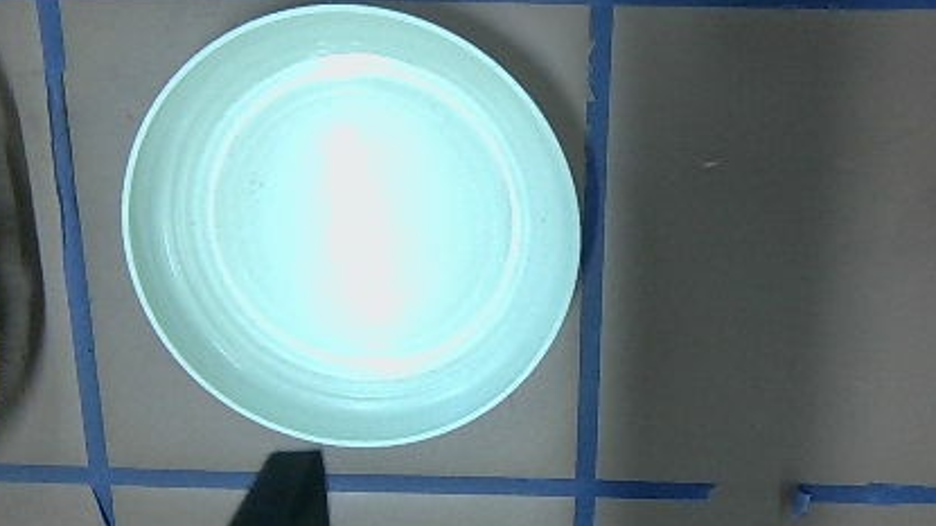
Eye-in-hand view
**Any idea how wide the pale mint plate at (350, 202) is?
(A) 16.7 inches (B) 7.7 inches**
B

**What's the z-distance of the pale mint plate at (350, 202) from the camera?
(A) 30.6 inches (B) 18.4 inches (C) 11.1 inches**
B

